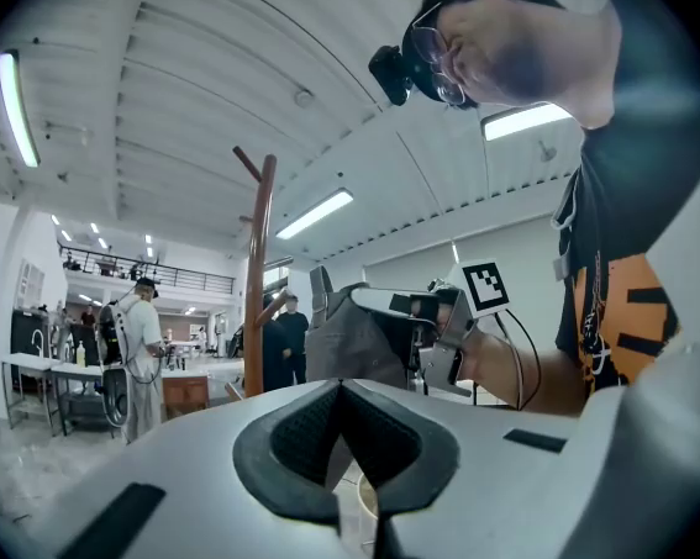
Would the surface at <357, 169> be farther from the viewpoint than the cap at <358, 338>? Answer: Yes
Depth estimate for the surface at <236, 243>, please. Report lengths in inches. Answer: The depth is 116.4 inches.
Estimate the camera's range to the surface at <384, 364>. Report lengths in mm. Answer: That's 213 millimetres.
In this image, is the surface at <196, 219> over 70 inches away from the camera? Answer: Yes
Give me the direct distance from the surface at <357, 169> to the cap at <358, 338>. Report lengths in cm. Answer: The distance is about 210.7 centimetres.
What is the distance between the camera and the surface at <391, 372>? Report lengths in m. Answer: About 0.212 metres from the camera.
